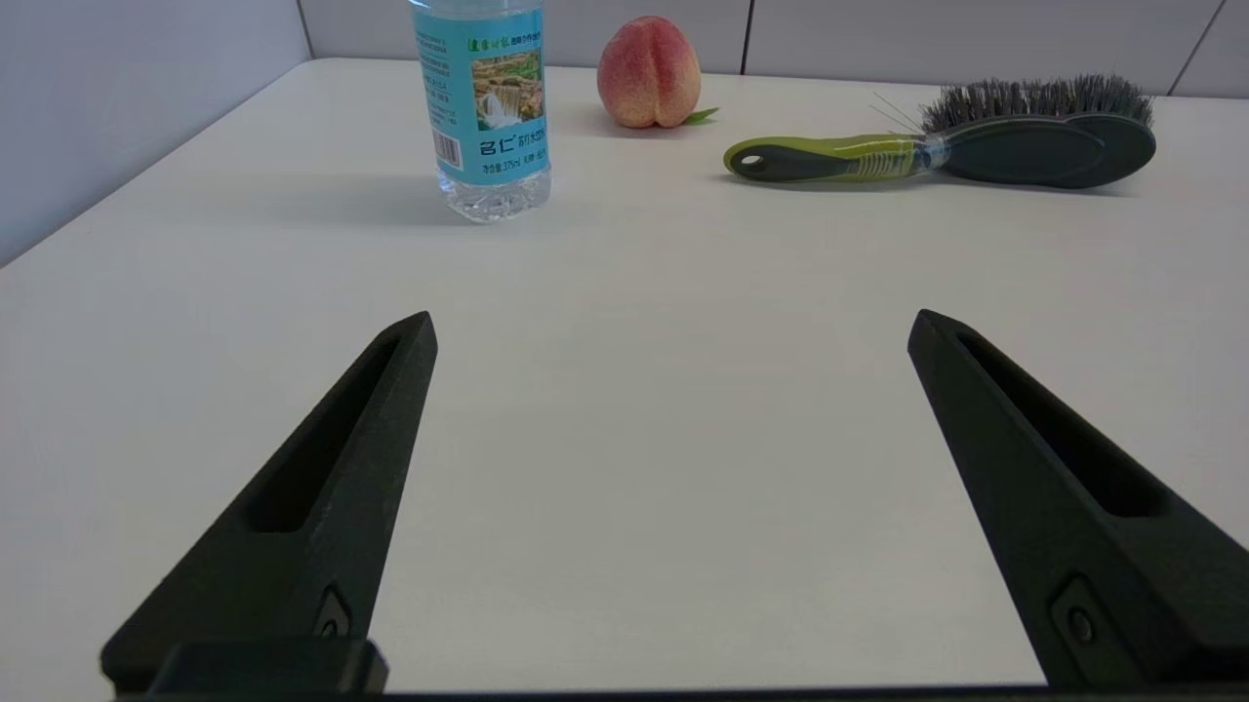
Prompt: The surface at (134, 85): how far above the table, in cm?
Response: 4.2

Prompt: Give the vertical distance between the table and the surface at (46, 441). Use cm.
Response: 0.0

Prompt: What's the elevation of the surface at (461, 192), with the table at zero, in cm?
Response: 1.7

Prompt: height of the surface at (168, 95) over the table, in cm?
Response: 2.8

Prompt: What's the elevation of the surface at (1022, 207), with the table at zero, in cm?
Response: 0.0

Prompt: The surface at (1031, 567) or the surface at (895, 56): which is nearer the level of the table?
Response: surface at (895, 56)

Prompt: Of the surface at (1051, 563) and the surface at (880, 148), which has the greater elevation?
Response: surface at (1051, 563)

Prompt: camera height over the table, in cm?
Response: 18.0

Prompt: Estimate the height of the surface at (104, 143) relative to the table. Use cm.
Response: 2.2

